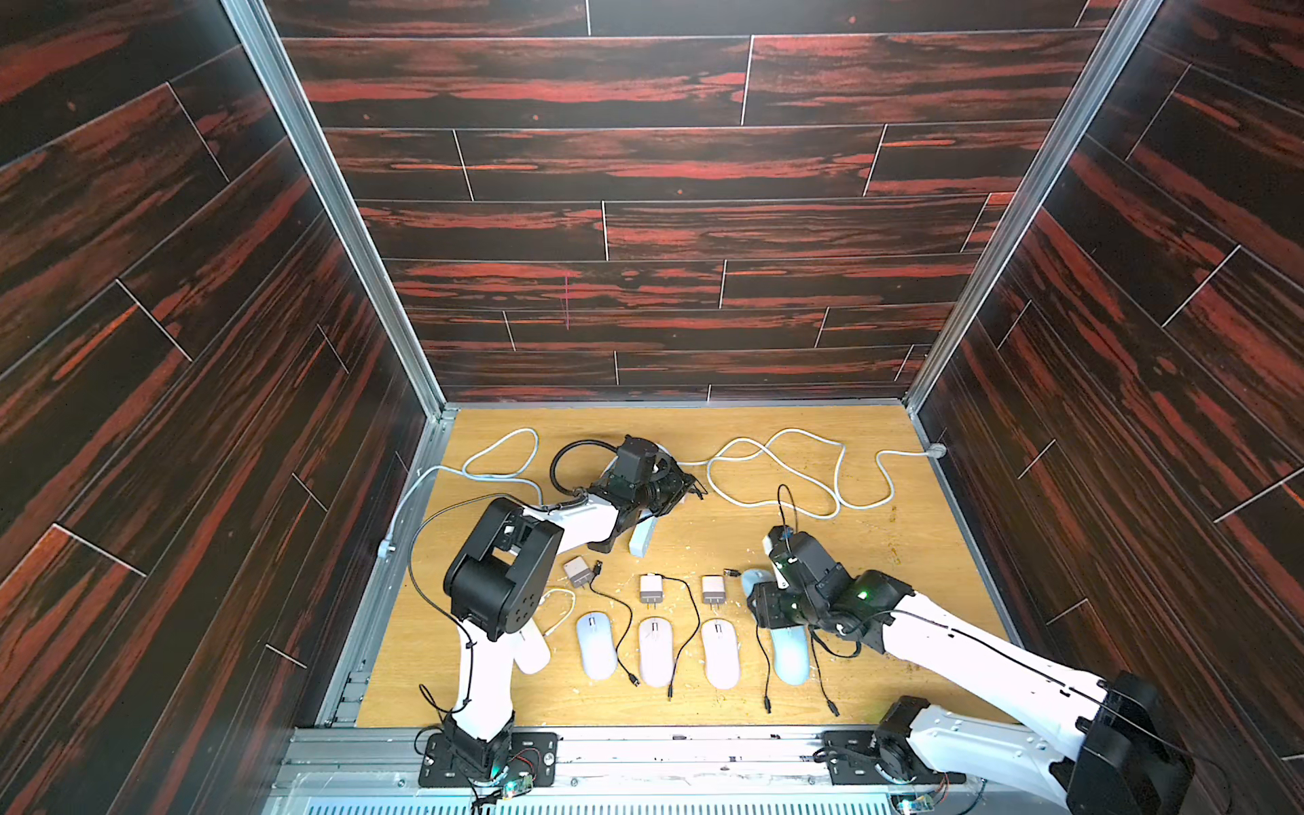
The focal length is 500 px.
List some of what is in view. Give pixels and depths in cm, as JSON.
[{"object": "pink mouse", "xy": [723, 665], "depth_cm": 83.4}, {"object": "white charging cable", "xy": [573, 609], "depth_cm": 89.7}, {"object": "white wireless mouse", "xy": [531, 653], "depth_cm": 86.0}, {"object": "white mouse", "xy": [594, 630], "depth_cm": 84.7}, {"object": "white cable left side", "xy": [386, 548], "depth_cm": 101.4}]
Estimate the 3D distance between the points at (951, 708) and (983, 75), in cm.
89.6
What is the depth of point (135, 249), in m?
0.54
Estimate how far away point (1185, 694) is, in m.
0.63
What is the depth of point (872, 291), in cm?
101.7
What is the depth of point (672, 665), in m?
0.83
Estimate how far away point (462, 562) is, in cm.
54.8
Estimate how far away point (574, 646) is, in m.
0.85
